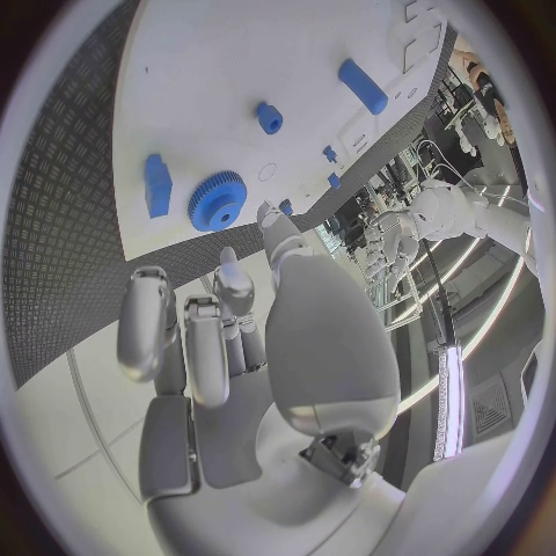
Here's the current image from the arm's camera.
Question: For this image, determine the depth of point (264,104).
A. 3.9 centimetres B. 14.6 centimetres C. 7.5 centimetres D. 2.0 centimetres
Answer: C

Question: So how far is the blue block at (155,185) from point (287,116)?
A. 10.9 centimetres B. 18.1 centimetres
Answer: A

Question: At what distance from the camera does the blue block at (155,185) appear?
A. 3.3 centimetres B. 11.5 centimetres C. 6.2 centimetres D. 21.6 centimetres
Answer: C

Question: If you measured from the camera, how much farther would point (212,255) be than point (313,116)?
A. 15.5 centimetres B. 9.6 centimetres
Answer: A

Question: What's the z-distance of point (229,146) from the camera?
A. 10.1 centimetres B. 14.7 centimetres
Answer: A

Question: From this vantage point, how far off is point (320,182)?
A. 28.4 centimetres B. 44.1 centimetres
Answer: A

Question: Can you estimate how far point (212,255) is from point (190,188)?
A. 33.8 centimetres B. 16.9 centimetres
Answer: B

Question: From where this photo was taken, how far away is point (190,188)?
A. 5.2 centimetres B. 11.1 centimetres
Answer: B

